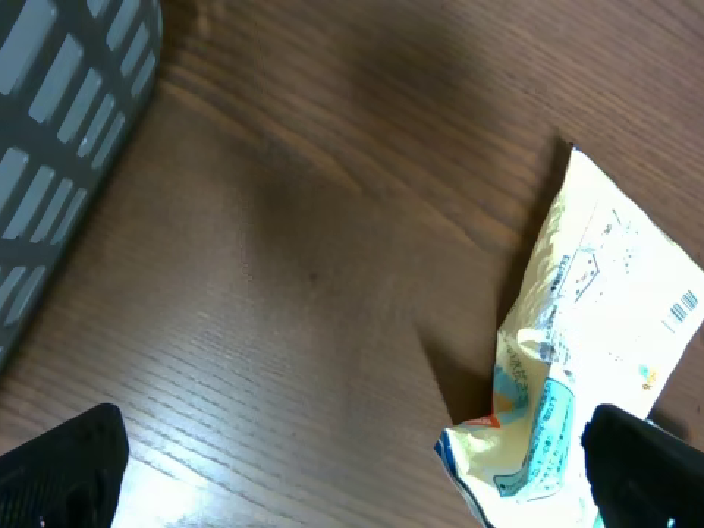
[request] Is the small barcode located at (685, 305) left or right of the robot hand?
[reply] Right
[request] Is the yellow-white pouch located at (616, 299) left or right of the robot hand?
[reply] Right
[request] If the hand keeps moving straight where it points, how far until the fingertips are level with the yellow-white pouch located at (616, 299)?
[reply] 14.4 cm
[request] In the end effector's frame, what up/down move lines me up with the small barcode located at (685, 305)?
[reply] 6.4 cm down
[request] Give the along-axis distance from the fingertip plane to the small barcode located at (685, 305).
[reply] 15.6 cm
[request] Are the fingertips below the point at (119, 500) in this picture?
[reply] No
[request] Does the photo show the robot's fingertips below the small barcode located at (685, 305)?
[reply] Yes
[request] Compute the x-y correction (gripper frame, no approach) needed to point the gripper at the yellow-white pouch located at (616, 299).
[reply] 13.9 cm to the right; 5.4 cm down
